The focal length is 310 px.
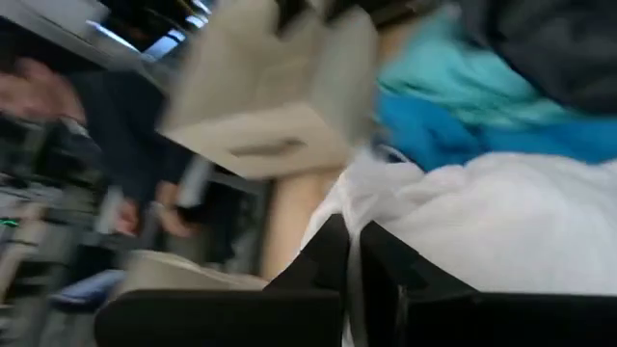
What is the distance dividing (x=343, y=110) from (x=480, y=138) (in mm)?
190

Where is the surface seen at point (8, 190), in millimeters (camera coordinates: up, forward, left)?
(-105, 2374, 2329)

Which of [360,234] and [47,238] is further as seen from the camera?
[47,238]

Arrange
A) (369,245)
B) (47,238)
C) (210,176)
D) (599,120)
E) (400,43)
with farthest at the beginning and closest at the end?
(47,238)
(210,176)
(400,43)
(599,120)
(369,245)

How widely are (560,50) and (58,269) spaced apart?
10.775 feet

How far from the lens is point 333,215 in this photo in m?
0.104

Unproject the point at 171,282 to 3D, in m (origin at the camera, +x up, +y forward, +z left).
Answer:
(-0.158, 0.462, 0.209)

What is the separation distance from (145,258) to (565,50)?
0.543 meters

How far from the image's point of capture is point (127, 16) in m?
2.256

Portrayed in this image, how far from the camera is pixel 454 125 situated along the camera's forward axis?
314 mm

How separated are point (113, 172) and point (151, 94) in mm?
340

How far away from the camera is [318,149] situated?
505 mm

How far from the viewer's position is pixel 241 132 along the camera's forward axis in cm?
48.7

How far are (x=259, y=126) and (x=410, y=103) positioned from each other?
22.6 cm

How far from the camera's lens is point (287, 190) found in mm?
634

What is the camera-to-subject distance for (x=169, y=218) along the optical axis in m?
1.075

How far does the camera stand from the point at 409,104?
324 millimetres

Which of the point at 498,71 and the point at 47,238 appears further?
the point at 47,238

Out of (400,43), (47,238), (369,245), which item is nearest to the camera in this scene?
(369,245)

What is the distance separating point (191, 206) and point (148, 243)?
225 millimetres

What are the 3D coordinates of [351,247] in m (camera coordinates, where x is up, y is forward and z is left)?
(-0.020, 0.089, -0.011)

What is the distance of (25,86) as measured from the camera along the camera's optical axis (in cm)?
92.5

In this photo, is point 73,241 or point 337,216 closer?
point 337,216
